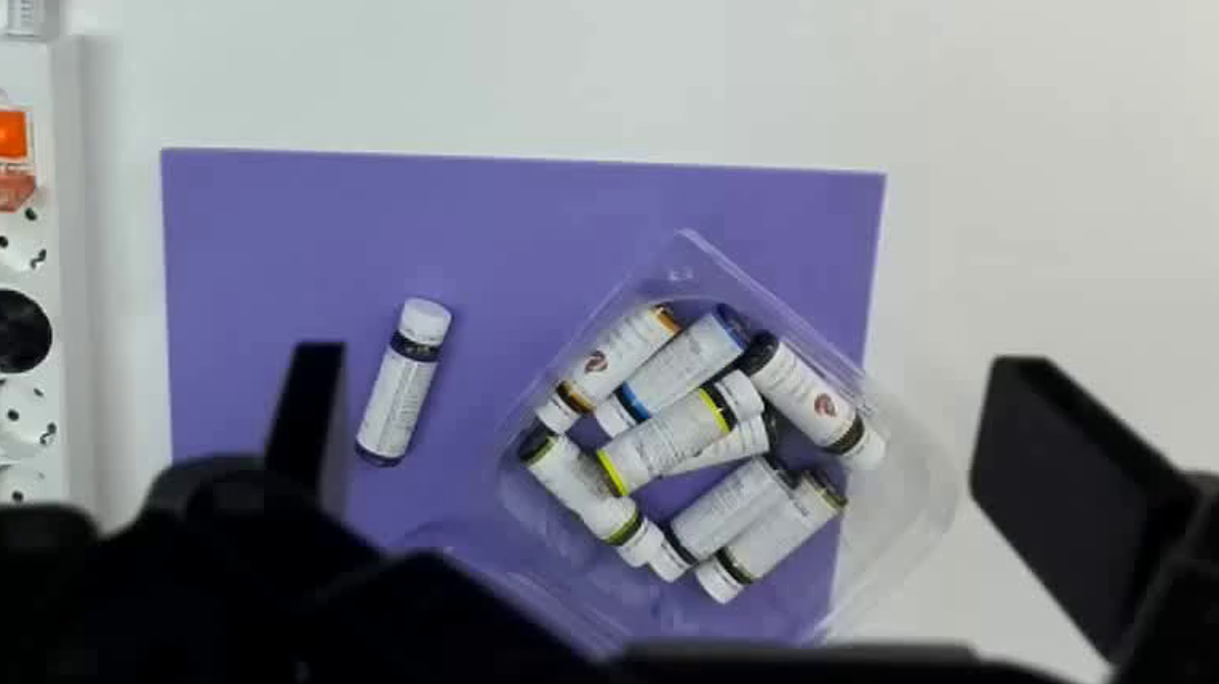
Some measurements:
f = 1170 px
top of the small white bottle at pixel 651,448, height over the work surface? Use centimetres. It reaches 5.0 centimetres.
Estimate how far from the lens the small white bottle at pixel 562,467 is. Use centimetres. That's 53.9 centimetres.
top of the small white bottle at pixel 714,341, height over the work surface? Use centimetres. It reaches 3.1 centimetres.
